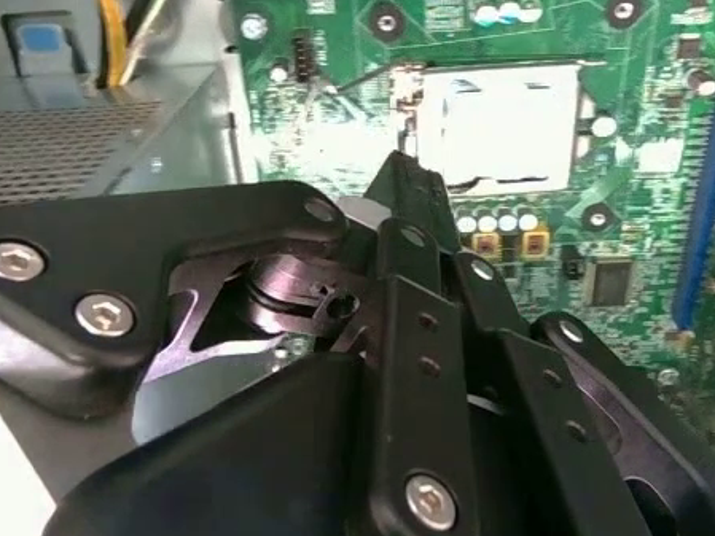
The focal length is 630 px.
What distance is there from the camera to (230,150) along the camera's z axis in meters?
0.230

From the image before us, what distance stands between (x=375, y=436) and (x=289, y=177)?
17.2 cm

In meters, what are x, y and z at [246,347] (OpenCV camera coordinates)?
(-0.019, 0.014, 0.111)

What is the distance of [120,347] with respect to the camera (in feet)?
0.229

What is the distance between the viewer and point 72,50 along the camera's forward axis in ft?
0.721

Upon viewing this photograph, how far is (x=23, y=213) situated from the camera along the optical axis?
8.0 centimetres

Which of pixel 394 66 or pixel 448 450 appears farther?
pixel 394 66

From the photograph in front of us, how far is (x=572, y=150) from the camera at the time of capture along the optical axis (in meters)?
0.217

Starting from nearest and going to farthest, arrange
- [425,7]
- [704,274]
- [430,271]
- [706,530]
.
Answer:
[706,530]
[430,271]
[425,7]
[704,274]

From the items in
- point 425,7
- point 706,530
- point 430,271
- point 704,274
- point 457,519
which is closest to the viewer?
point 457,519

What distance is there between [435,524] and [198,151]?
0.154 meters

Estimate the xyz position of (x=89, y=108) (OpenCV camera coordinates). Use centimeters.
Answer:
(-7.9, -4.7, 18.4)

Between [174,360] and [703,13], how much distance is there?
0.193 meters

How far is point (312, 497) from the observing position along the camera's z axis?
68mm

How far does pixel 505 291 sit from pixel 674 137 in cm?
13.2

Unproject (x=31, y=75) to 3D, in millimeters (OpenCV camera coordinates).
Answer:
(-118, -70, 224)

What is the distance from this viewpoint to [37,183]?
5.50 inches

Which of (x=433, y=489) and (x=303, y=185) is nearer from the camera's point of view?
(x=433, y=489)

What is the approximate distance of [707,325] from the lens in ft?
0.753

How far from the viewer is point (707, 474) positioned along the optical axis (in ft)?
0.311

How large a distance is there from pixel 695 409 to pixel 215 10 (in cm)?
23.2

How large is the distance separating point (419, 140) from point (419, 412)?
156 millimetres

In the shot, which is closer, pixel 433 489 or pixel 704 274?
pixel 433 489
